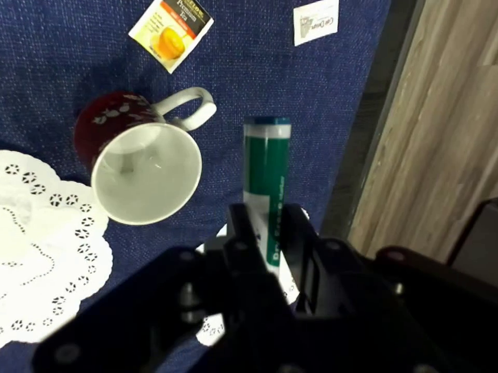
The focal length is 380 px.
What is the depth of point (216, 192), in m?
0.480
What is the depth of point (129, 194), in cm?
37.1
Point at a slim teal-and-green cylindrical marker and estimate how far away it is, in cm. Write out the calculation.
Position in the image: (267, 130)
Endpoints: (243, 195), (282, 195)
Size in the image = 282 - 243 = 39 px
Real size ≈ 1.6 cm
Depth = focal length * real size / size in the image = 380 * 1.6 / 39 = 15.6 cm
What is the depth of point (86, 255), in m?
0.441
